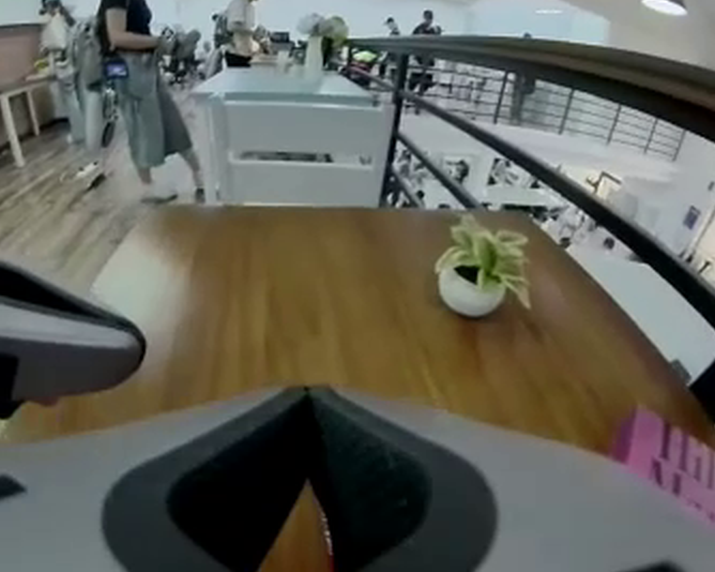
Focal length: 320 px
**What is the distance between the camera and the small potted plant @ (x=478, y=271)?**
283 mm

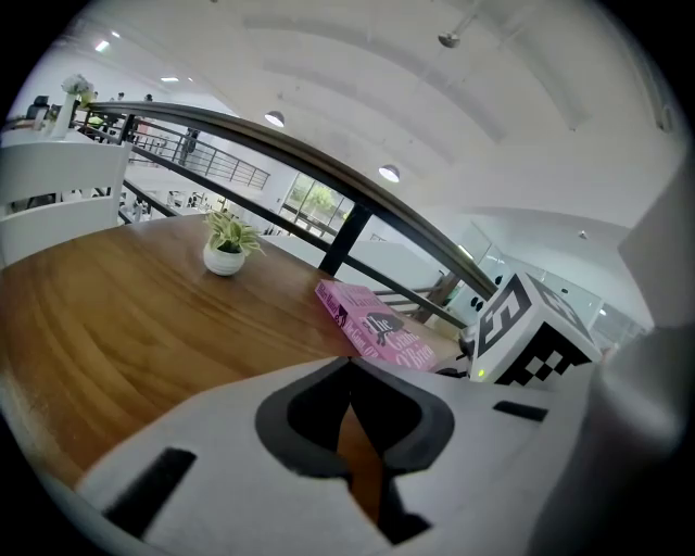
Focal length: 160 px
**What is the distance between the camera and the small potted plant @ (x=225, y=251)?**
194 mm

